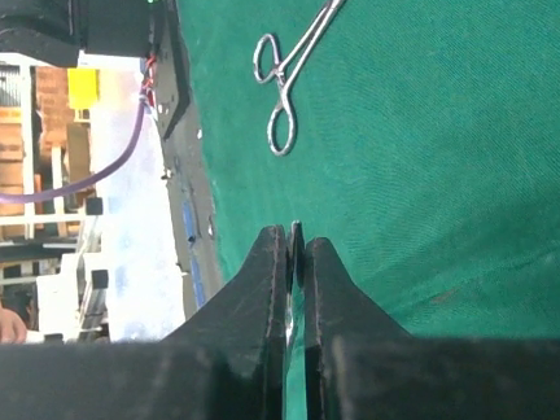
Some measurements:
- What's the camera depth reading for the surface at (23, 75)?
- I'd say 398.2 centimetres.
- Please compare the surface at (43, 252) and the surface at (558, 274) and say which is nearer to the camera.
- Going with the surface at (558, 274).
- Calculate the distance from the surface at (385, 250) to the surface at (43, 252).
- approx 403.1 centimetres
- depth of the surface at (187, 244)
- Maybe 44.0 centimetres.
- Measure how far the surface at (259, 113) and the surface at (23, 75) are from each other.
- I'd say 418.9 centimetres.
